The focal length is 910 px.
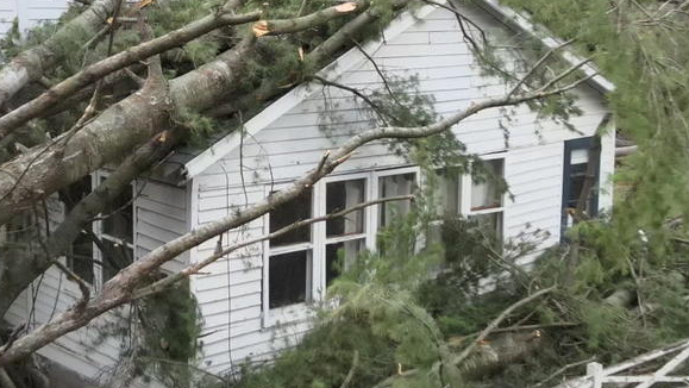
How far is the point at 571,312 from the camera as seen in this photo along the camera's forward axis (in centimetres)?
820

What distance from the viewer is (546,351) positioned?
7.99 metres

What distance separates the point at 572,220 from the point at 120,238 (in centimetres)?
497

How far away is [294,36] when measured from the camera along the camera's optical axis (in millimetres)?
7700

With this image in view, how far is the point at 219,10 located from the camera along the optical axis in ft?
19.7

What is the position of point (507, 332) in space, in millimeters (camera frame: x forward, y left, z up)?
(8042, -1454, -1235)

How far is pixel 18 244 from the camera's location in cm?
789

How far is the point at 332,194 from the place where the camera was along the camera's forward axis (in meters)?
8.68

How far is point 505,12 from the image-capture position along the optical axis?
30.0 ft

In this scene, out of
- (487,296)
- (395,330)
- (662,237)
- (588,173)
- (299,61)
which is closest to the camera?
(395,330)

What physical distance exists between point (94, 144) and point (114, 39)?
2.07 meters

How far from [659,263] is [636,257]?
0.23 metres

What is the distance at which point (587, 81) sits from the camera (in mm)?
10041

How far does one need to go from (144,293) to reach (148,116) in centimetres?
141

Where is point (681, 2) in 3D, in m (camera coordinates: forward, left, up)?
(7.71, -2.87, 1.63)

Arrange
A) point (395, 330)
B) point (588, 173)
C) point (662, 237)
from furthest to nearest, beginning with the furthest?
1. point (588, 173)
2. point (662, 237)
3. point (395, 330)

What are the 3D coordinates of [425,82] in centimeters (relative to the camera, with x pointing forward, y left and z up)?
(927, -83, 113)

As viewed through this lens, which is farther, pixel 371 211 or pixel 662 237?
pixel 371 211

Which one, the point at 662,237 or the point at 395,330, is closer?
the point at 395,330

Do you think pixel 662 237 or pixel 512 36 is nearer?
pixel 662 237

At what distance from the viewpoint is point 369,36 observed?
8.23 metres

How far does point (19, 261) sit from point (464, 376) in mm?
3663

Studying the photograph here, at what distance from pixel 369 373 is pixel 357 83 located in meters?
3.19
